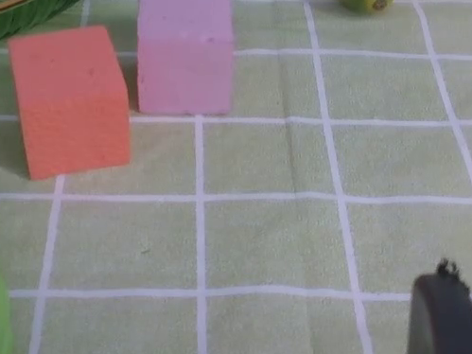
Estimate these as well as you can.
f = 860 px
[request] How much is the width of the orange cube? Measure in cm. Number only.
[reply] 3.5
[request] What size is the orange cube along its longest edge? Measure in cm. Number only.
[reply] 4.9
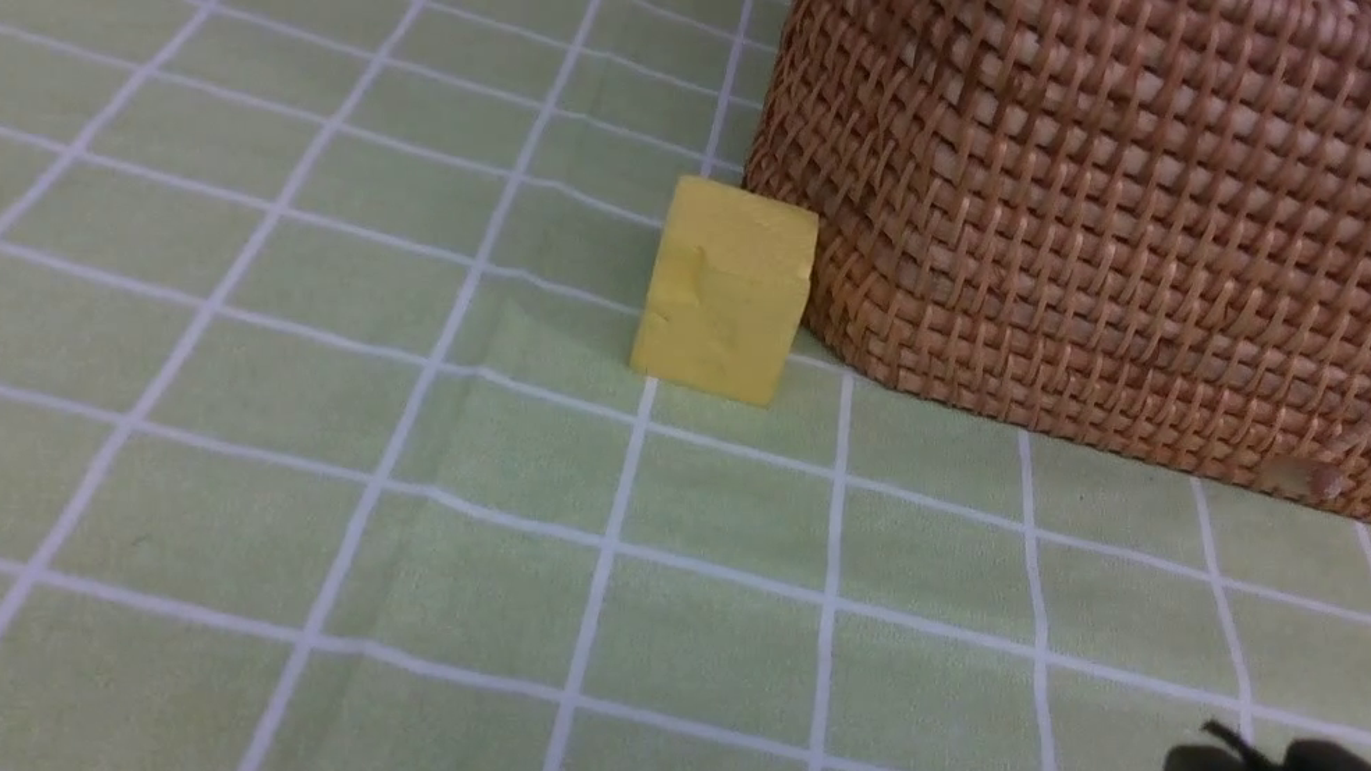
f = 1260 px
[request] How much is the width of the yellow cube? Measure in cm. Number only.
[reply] 3.3
